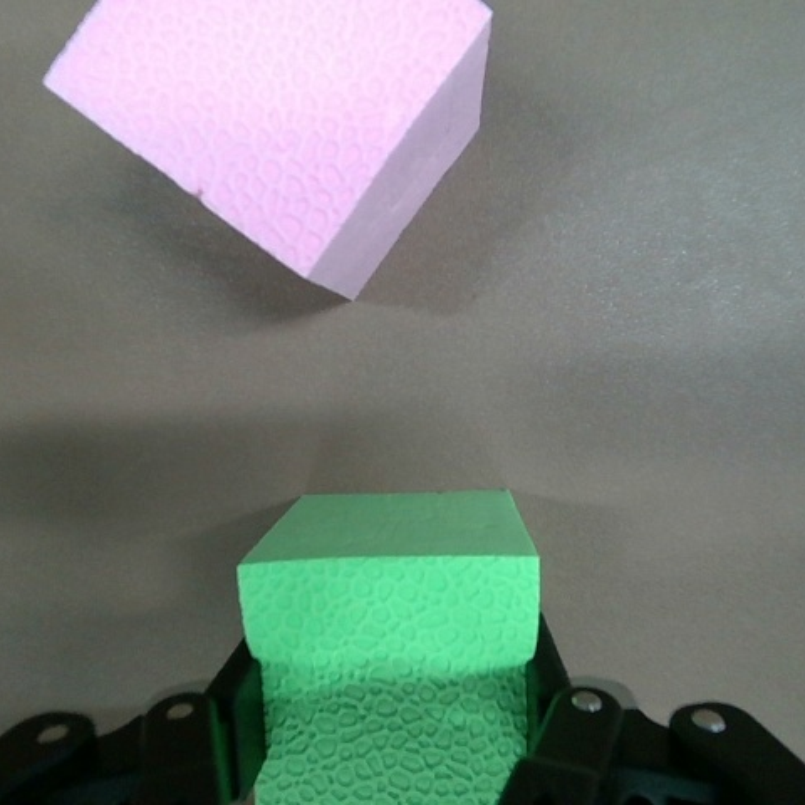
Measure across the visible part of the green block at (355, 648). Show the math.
Physical size ≈ 5.8 cm
Opposite edges: (250, 648), (534, 648)
Size in the image = 534 - 250 = 284 px
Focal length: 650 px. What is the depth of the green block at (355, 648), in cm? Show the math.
Distance = focal length * physical size / size in the image = 650 * 5.8 / 284 = 13.3 cm
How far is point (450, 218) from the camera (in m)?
0.181
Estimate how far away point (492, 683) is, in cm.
12.7
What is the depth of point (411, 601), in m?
0.126
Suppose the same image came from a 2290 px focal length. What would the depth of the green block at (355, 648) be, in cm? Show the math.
Distance = focal length * physical size / size in the image = 2290 * 5.8 / 284 = 46.8 cm
